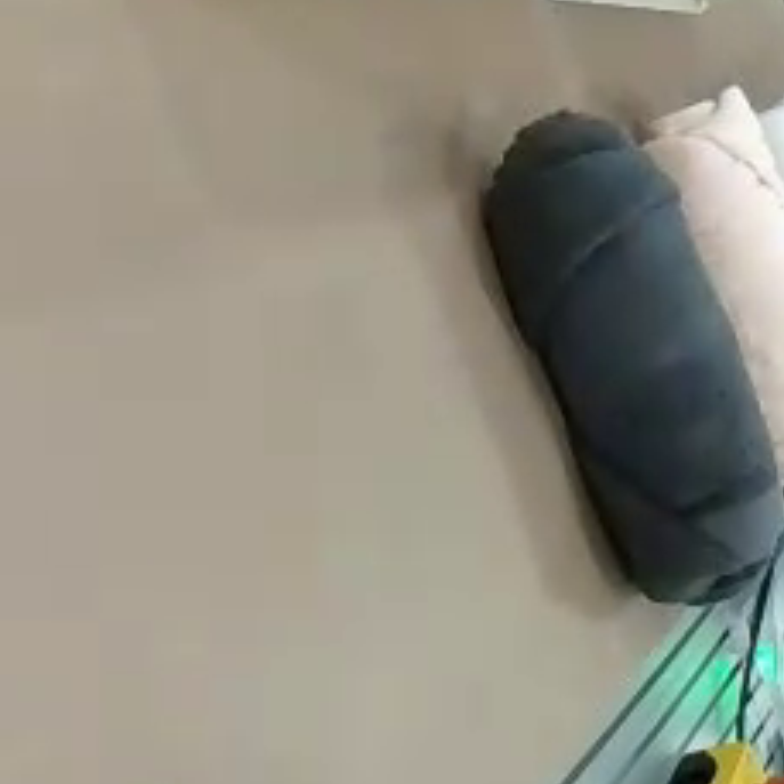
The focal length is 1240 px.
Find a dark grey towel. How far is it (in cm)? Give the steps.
Pixel: (617, 309)
Edge pixels: (540, 121), (733, 593)
Span in pixels = √((733 - 540)² + (593 - 121)²) = 510 px
True span ≈ 21.0 cm
Distance from the camera = focal length × true span / span in pixels = 1240 × 21.0 / 510 = 51.1 cm
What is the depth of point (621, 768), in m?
0.791
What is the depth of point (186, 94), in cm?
36.6
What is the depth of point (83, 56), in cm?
33.1
